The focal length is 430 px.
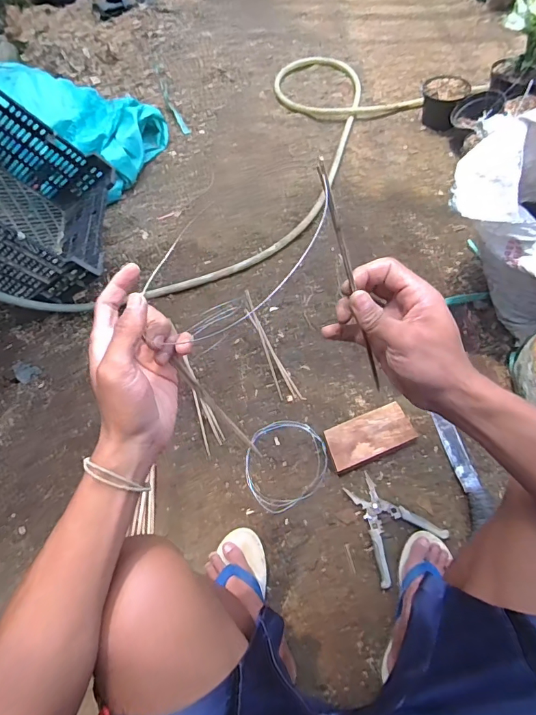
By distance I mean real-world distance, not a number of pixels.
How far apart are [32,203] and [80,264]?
1.338 ft

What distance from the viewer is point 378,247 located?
115.3 cm

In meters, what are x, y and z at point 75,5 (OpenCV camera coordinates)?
(-0.805, -1.472, 1.780)

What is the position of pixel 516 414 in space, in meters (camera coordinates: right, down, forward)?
(0.195, 0.045, 0.333)

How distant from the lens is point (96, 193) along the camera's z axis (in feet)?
3.876

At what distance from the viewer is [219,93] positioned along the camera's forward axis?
1562 millimetres

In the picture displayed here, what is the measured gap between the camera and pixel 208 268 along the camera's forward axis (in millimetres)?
1168

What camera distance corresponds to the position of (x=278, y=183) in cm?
132.2

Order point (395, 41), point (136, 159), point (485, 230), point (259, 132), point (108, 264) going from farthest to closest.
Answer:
point (395, 41), point (259, 132), point (136, 159), point (108, 264), point (485, 230)

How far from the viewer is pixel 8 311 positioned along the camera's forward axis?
1.103 metres

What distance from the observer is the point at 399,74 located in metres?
1.557

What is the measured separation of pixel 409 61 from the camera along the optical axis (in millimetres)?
1605

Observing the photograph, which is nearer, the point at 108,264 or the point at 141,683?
the point at 141,683

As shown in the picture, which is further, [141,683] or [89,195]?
[89,195]

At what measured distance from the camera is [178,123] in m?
1.479

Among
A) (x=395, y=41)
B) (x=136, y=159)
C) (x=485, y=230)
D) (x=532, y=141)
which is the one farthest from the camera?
(x=395, y=41)

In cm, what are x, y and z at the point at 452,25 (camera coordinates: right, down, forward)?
(76.2, -136.8, 175.4)

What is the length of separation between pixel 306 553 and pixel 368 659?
0.190m

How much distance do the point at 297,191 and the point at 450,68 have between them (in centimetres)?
87.8

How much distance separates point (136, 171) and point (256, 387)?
820 millimetres

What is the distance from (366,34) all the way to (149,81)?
904 millimetres

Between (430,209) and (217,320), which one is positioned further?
(430,209)

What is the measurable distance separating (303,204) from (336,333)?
0.963 metres
